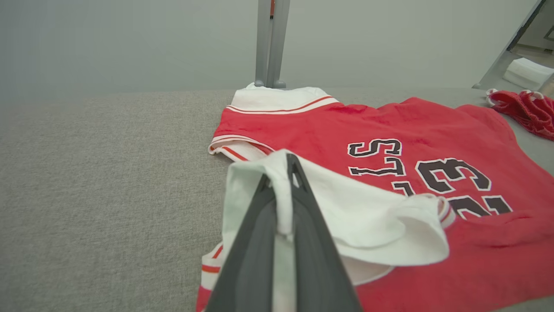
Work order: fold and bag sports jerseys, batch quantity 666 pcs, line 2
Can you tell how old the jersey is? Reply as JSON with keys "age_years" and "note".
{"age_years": null, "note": "can't tell the jersey's age from a photo"}
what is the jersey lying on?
It's lying on a flat grey textured surface.
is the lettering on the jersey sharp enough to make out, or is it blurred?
It's sharp enough to make out.
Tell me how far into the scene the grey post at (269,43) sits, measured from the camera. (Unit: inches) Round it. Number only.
23
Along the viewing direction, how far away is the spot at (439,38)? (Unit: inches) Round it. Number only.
28
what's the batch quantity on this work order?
666 pcs
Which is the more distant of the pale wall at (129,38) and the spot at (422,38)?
spot at (422,38)
